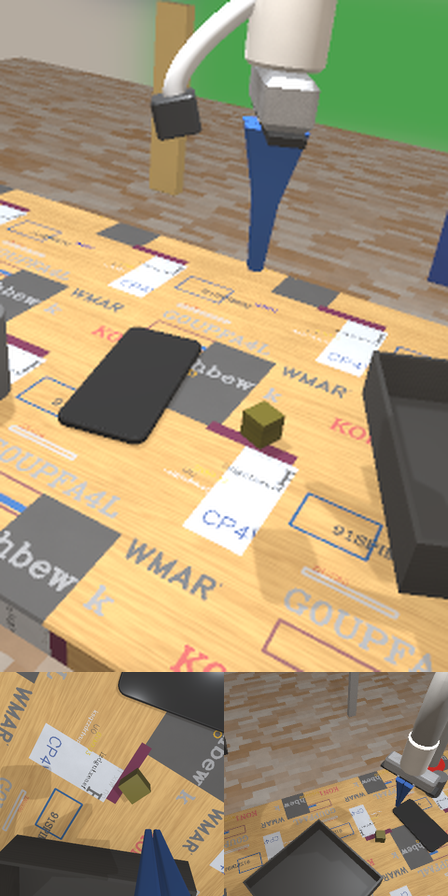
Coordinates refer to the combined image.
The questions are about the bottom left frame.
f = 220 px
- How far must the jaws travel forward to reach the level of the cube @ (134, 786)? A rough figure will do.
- 12 centimeters.
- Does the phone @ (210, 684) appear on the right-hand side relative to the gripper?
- Yes.
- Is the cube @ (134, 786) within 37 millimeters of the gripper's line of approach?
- Yes.
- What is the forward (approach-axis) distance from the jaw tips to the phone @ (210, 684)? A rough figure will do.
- 14 centimeters.
